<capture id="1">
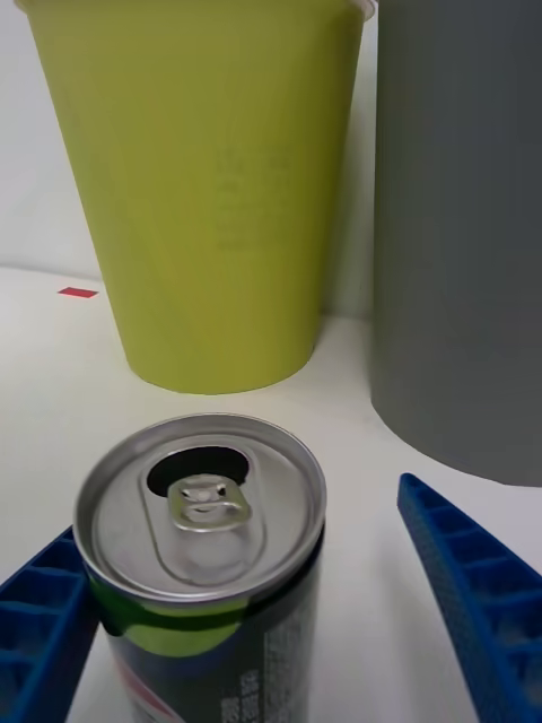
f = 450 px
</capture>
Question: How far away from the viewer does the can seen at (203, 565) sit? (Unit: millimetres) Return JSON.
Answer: {"value_mm": 81}

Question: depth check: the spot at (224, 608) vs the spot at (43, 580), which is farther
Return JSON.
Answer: {"value": "spot at (43, 580)"}

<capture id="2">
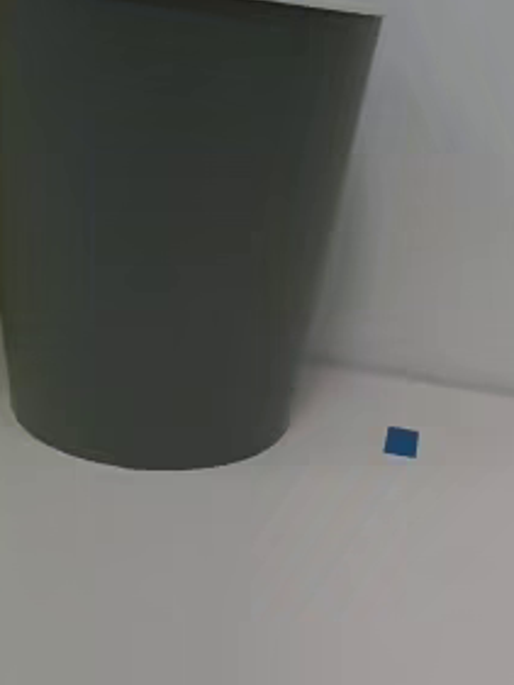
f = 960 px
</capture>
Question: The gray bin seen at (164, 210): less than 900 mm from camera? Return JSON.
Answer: {"value": true}

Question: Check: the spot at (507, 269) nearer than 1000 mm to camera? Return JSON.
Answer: {"value": true}

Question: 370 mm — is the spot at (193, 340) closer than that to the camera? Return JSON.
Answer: {"value": false}

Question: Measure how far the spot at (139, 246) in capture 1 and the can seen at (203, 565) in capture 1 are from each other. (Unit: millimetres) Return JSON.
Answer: {"value_mm": 223}

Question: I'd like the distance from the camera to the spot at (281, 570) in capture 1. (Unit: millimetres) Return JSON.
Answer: {"value_mm": 79}

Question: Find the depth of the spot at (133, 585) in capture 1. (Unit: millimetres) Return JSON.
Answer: {"value_mm": 77}

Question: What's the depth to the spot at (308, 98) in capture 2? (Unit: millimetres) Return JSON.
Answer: {"value_mm": 435}

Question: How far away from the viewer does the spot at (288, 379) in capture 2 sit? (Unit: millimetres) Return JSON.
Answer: {"value_mm": 525}

